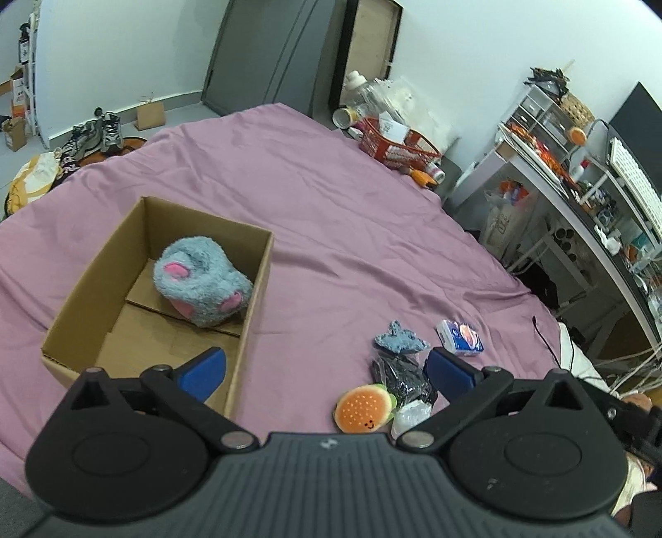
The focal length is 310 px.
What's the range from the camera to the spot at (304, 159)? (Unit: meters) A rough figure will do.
0.55 meters or so.
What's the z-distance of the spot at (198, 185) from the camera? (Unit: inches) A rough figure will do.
Roughly 16 inches.
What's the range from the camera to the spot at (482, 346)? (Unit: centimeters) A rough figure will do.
41 centimeters, roughly.
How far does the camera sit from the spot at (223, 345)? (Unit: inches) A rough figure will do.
That's 12 inches.
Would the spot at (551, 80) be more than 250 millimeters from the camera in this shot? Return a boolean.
true
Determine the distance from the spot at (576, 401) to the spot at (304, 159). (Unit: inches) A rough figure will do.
22 inches or so.
